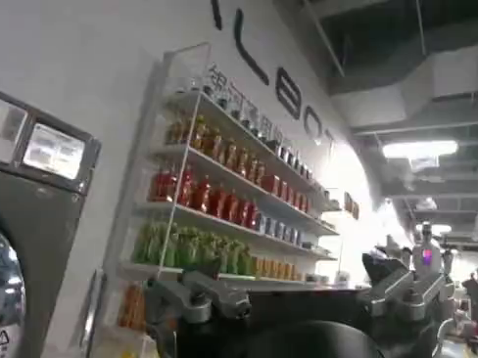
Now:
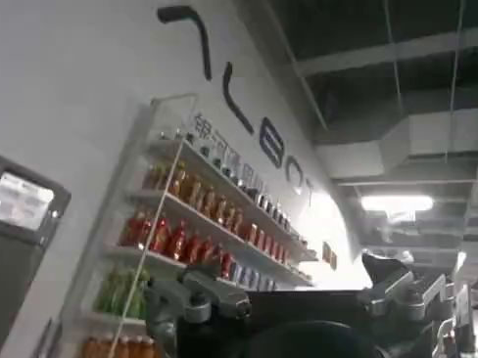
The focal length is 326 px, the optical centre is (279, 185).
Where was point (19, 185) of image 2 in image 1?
[52, 135]
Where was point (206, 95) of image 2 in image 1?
[217, 45]
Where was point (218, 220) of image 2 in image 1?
[242, 172]
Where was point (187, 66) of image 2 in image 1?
[196, 14]
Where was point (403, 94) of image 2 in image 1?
[425, 30]
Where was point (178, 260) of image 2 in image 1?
[206, 212]
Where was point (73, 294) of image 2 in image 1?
[112, 248]
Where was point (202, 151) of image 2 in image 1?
[220, 103]
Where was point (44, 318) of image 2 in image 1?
[90, 271]
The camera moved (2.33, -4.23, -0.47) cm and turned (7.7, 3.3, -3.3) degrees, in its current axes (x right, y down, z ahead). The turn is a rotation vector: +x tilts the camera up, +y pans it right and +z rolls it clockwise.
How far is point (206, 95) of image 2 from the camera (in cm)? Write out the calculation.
Same point in image 1: (217, 45)
Lens distortion: small
Corrected for the turn = (217, 45) rotated by (-7.7, -3.3, 3.3) degrees = (207, 89)
Parallax in y = 89 - 95 = -6 px, too small to triangulate
Depth by eye ≈ 257.4 cm
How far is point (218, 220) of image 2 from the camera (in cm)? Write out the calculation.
Same point in image 1: (242, 172)
Lens distortion: small
Corrected for the turn = (242, 172) rotated by (-7.7, -3.3, 3.3) degrees = (222, 213)
Parallax in y = 213 - 220 = -7 px, too small to triangulate
Depth by eye ≈ 216.3 cm
